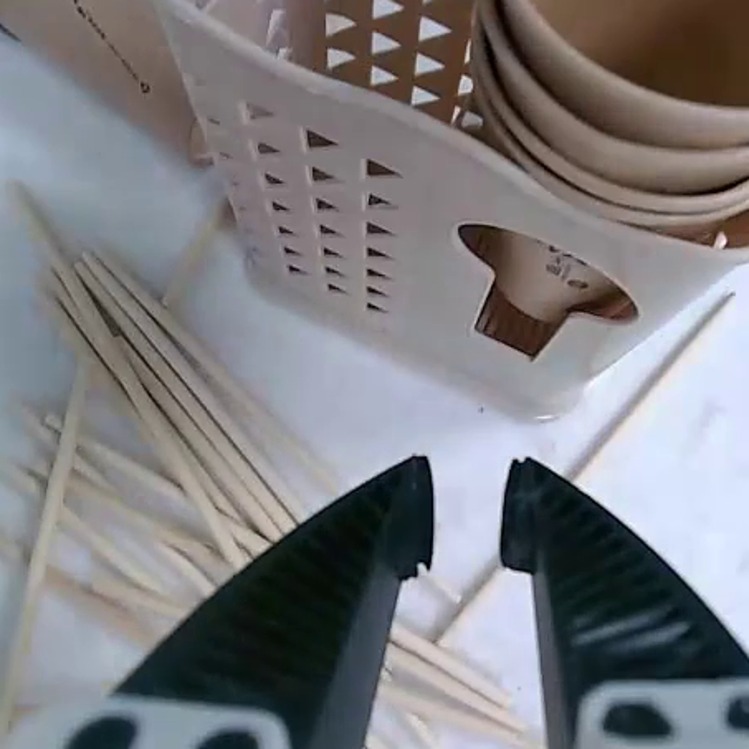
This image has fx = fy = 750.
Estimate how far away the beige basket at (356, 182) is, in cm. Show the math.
Real size ≈ 12.7 cm
Edges: (176, 56), (695, 297)
Apparent size = √((695 - 176)² + (297 - 56)²) = 572 px
Depth = focal length · real size / apparent size = 750 · 12.7 / 572 = 16.7 cm
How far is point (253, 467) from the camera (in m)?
0.278
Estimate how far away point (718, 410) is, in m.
0.311
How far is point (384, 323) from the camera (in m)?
0.272
